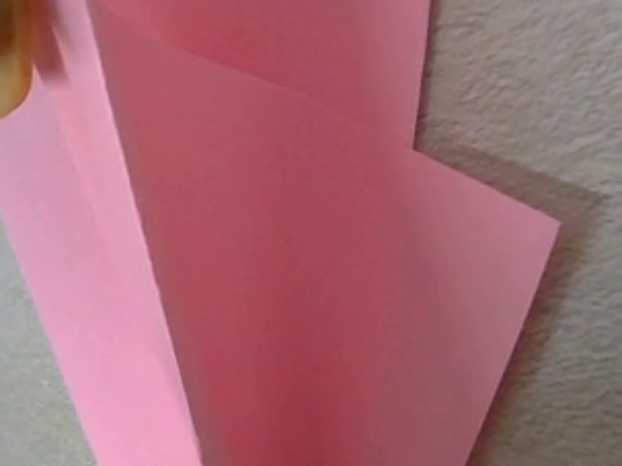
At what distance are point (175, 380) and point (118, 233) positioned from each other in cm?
2.1

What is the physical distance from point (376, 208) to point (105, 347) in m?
0.06

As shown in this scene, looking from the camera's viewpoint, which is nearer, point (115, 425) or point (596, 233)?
point (596, 233)

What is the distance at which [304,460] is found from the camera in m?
0.08

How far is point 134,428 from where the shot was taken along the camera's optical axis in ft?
0.37

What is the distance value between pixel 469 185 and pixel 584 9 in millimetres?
16

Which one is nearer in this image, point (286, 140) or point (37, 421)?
point (286, 140)

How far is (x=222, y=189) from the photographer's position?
0.08 meters

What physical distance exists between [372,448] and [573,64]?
0.131ft

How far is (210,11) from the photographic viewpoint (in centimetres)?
8.2

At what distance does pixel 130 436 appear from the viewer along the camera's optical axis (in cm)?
11.3

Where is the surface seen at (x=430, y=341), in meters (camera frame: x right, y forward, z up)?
(0.011, 0.074, -0.010)

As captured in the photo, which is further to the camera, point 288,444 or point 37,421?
point 37,421

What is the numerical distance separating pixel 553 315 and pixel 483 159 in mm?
15

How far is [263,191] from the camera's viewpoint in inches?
3.16

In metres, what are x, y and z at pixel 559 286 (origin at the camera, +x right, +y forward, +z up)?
(0.020, 0.068, -0.004)

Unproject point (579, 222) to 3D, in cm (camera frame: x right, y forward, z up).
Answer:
(2.1, 6.6, 0.1)

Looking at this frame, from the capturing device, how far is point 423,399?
0.248 ft

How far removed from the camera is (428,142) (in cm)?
7.5

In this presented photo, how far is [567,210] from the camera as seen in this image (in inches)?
2.63
